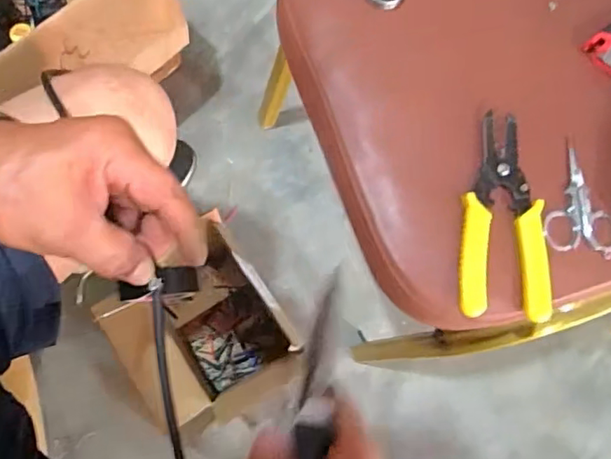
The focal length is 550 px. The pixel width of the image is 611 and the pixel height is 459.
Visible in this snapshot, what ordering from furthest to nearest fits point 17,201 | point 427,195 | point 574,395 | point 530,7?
1. point 574,395
2. point 530,7
3. point 427,195
4. point 17,201

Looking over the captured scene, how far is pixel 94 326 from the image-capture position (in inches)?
29.72

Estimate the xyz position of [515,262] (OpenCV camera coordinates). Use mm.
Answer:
(156, 24, 432)

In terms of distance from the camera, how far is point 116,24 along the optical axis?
666 millimetres

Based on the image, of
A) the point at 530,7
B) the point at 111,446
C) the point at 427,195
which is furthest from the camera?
the point at 111,446

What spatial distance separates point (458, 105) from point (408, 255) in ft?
0.43

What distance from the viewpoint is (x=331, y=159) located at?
1.540 feet

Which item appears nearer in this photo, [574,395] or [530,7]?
[530,7]

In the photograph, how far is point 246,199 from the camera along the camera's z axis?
89.9 centimetres

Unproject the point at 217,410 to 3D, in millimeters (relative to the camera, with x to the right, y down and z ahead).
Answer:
(-131, 264, 814)

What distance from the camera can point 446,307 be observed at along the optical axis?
43.0cm

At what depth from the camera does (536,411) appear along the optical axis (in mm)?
852

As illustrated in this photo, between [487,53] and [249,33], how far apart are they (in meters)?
0.57

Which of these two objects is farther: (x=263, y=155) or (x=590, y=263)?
(x=263, y=155)

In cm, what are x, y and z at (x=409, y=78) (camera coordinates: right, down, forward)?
(8.4, -12.4, 45.6)

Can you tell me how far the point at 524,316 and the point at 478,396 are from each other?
47.0cm

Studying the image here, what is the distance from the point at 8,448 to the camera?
0.42 metres

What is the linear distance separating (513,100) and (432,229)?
0.431 feet

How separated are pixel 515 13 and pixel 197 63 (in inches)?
22.92

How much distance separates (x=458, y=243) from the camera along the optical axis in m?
0.42

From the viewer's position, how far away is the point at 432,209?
1.424ft

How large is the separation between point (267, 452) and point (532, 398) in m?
0.72

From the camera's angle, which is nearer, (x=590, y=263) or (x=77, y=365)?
(x=590, y=263)
